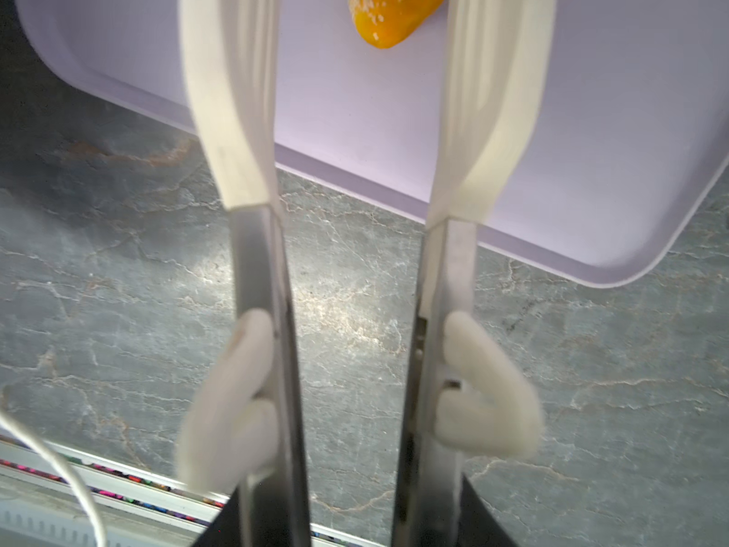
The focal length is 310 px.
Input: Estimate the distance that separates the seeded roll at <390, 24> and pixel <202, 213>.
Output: 5.9 inches
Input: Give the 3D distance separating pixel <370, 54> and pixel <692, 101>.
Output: 7.0 inches
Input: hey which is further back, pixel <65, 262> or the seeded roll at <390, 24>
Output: pixel <65, 262>
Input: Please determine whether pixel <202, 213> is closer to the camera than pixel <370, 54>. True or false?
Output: false
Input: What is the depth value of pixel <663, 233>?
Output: 7.5 inches
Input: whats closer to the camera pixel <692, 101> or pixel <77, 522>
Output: pixel <692, 101>
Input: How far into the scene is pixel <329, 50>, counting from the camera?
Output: 6.4 inches
